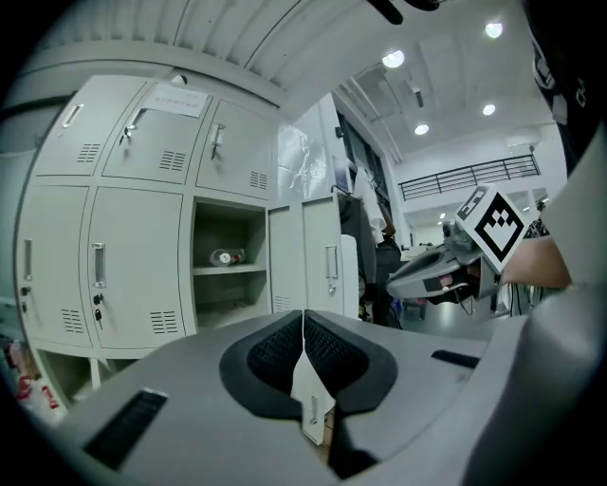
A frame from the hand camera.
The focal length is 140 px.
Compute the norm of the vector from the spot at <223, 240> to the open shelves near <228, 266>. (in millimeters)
About 320 millimeters.

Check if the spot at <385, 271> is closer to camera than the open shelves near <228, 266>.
No.

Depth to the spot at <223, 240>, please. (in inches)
About 28.6 inches.

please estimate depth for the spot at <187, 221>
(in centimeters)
About 33.7 centimeters.

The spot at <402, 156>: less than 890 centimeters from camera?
Yes.

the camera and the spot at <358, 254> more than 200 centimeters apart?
No.

